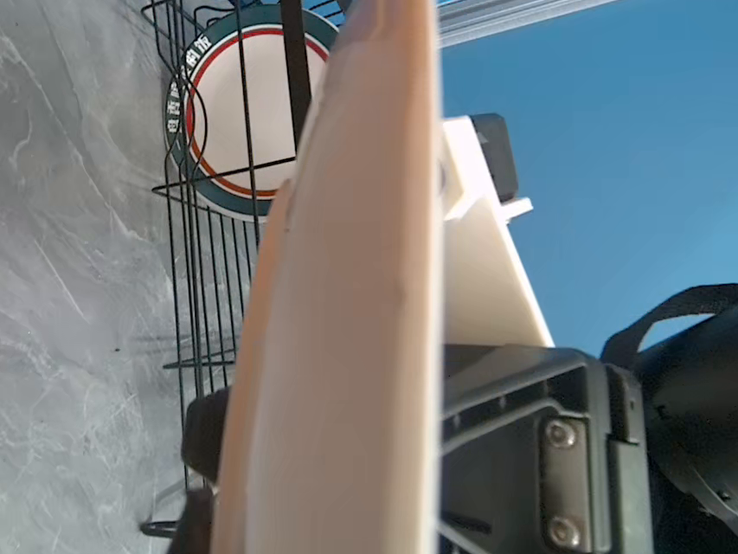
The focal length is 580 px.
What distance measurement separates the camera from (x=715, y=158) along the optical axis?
0.80 metres

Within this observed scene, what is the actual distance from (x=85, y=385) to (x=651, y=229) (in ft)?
2.31

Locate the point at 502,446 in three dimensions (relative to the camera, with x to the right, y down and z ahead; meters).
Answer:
(0.033, 0.040, 0.173)

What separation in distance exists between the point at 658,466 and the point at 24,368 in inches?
11.60

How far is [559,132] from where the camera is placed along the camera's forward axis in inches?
32.88

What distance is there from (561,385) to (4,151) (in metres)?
0.30

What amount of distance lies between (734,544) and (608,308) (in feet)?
1.94

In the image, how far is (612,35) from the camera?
2.708 ft

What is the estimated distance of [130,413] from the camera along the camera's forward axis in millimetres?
392

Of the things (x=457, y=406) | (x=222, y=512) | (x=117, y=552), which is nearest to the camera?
(x=222, y=512)

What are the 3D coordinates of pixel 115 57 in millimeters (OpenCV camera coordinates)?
(-197, -159, 409)

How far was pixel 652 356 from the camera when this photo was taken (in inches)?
10.24

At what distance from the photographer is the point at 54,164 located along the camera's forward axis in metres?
0.34

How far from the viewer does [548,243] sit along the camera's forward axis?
834 mm

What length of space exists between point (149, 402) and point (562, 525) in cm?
32.7

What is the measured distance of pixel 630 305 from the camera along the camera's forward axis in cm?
81.4

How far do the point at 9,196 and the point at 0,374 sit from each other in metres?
0.09

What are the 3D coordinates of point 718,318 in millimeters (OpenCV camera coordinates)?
(127, 11, 255)

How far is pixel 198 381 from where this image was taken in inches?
18.50

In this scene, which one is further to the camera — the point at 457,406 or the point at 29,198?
the point at 29,198

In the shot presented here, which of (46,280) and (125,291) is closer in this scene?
(46,280)

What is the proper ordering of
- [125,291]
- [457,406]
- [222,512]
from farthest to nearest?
[125,291], [457,406], [222,512]

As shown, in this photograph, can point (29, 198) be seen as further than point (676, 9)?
No
